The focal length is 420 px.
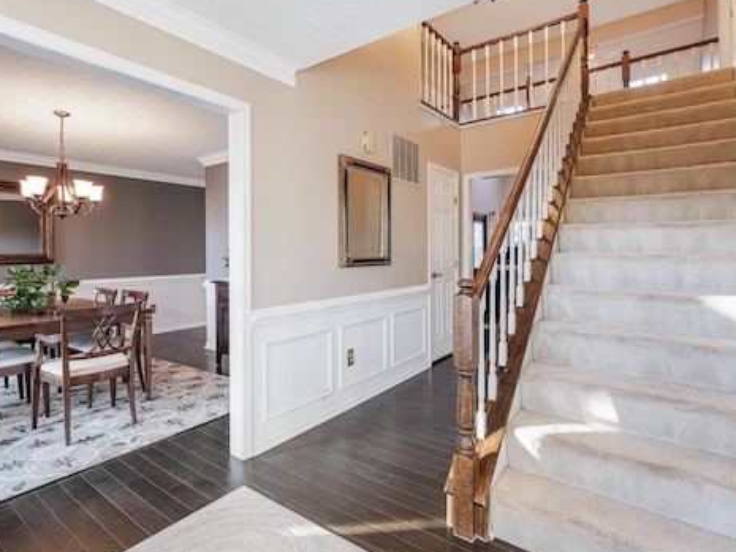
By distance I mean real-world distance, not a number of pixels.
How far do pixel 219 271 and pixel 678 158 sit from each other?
489cm

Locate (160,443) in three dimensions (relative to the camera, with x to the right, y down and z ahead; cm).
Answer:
(-133, 107, 260)

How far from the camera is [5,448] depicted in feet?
8.03

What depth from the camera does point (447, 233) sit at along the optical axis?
4.63 meters

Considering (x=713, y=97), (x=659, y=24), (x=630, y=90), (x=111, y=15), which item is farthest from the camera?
(x=659, y=24)

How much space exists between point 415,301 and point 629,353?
7.06 feet

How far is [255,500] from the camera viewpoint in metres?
2.02

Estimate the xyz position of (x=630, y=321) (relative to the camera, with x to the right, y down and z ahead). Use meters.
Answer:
(1.35, 0.23, 2.24)

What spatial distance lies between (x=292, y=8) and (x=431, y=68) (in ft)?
9.12

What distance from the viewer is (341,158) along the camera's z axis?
10.1 feet

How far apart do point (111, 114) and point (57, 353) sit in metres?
2.31

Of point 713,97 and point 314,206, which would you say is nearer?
point 314,206

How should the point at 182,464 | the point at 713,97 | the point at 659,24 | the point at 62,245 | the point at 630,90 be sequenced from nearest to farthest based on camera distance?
1. the point at 182,464
2. the point at 713,97
3. the point at 630,90
4. the point at 62,245
5. the point at 659,24

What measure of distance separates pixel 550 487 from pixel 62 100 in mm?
4333

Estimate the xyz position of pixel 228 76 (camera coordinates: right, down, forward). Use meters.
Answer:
(-0.80, -1.14, 2.30)

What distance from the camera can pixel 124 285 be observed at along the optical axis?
6011 millimetres

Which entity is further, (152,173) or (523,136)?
(152,173)

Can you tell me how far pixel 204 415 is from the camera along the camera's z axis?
3060mm

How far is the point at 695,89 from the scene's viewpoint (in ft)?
12.0

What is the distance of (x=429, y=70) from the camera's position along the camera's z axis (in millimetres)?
4393

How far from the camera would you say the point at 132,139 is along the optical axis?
4514mm

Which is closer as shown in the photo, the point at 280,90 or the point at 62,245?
the point at 280,90

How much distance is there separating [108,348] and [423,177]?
314cm
